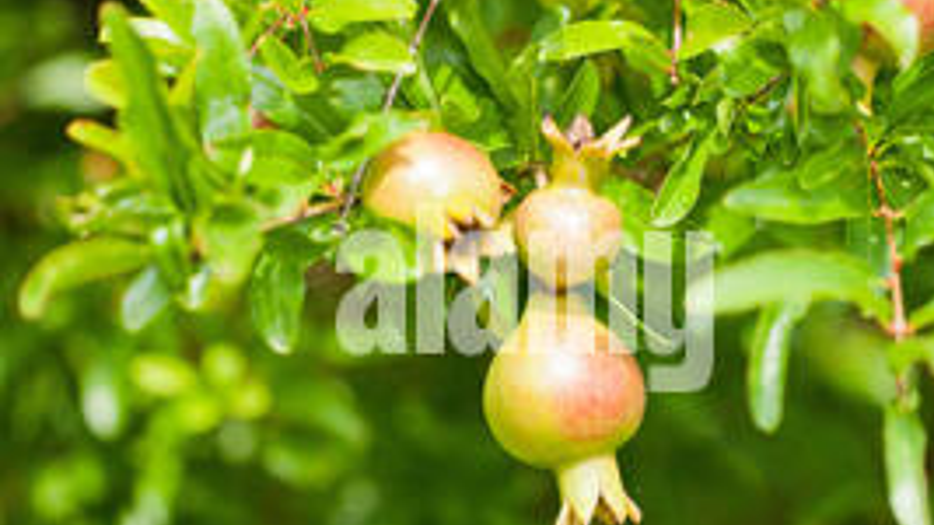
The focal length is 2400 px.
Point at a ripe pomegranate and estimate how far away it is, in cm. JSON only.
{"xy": [568, 407], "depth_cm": 72.2}
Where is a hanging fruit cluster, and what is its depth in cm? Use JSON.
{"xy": [557, 327], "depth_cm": 73.6}
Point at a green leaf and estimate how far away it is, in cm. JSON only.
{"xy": [148, 110], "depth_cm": 69.2}
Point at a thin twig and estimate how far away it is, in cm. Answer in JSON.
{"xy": [404, 71], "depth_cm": 72.5}
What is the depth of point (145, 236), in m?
0.71
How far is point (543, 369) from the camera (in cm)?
72.5
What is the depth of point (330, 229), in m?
0.73
